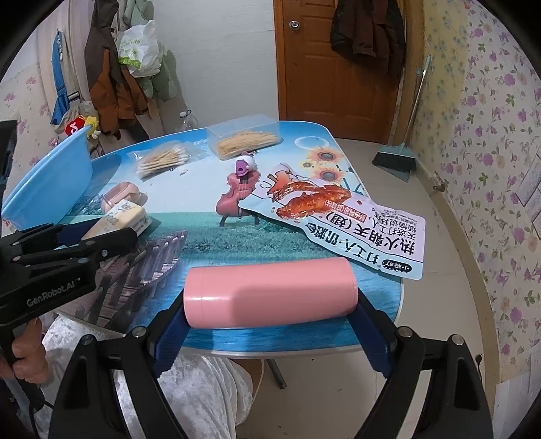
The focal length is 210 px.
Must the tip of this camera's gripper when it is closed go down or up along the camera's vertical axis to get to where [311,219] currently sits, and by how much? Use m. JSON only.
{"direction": "up", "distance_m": 0.046}

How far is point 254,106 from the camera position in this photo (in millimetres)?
1355

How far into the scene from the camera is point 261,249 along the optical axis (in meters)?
0.15

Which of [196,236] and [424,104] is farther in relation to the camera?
[424,104]

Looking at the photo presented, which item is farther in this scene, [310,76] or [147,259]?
[310,76]

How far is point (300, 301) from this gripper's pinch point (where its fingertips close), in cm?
3.8

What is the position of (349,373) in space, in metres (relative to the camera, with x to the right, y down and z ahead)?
(0.246, 0.447, 0.502)

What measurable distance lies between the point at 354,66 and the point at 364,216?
1.50 metres

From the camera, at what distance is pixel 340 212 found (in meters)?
0.16

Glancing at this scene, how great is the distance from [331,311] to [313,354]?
3.1 cm

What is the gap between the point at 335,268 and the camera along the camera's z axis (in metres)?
0.10

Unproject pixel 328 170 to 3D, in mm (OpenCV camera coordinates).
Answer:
(65, -70, 223)

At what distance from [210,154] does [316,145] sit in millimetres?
149

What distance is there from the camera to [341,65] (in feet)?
3.33

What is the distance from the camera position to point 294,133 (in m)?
0.30

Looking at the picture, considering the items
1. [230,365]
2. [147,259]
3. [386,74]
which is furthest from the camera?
[386,74]

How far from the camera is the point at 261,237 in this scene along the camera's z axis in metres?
0.16

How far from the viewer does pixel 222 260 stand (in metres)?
0.15

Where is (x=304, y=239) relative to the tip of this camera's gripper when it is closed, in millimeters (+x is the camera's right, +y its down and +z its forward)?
(24, -30, 27)

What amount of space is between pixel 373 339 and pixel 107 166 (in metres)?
0.46

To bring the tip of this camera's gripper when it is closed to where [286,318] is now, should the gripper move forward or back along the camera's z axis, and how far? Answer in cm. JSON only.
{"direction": "back", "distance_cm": 3.6}

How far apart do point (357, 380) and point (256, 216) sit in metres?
0.64

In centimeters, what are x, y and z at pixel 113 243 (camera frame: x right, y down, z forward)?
(-11.6, 0.9, 12.1)

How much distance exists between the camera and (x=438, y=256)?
751mm

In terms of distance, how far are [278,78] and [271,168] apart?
136.2 centimetres

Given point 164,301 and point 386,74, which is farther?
point 386,74

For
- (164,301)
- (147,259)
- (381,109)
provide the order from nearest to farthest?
1. (164,301)
2. (147,259)
3. (381,109)
